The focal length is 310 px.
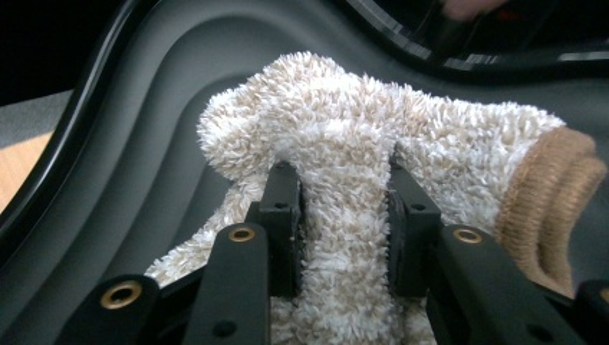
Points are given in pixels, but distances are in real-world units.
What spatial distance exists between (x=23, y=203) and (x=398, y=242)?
14.4cm

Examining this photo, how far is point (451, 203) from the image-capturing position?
0.313 feet

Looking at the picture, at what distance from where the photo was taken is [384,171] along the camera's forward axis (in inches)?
3.56

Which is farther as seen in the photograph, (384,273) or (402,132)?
(402,132)

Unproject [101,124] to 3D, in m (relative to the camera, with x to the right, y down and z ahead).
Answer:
(-0.091, -0.021, 0.139)

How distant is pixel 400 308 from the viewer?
83 millimetres

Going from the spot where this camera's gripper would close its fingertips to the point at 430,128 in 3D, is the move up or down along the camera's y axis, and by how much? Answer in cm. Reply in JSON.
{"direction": "up", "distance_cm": 2.0}

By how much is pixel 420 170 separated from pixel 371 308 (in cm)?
4.5

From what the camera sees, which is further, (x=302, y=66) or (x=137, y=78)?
(x=137, y=78)

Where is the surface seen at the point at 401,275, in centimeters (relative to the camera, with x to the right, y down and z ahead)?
(2.4, 2.6, 7.8)

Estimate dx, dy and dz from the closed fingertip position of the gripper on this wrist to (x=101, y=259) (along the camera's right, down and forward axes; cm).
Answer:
(-9.1, 2.9, 1.3)

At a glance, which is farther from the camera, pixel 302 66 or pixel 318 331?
pixel 302 66

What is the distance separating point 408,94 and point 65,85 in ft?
4.278

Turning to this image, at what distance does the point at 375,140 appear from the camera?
91mm

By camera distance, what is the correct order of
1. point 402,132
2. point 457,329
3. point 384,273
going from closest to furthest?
point 457,329 < point 384,273 < point 402,132

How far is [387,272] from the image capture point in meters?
0.083

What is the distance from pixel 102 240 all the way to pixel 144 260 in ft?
0.060

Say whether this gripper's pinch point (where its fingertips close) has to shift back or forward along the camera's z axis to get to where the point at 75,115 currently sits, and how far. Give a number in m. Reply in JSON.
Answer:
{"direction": "forward", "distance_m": 0.023}

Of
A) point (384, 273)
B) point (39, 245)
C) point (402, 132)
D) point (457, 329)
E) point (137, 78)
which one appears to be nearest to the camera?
point (457, 329)

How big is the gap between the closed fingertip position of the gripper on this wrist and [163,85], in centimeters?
9.7

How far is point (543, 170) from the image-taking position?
8.6 cm

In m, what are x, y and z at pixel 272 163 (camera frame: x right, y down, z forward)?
(-0.011, -0.003, 0.103)

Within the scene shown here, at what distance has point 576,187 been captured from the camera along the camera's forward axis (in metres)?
0.087

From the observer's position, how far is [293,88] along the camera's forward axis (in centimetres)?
10.0

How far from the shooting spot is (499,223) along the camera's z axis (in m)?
0.088
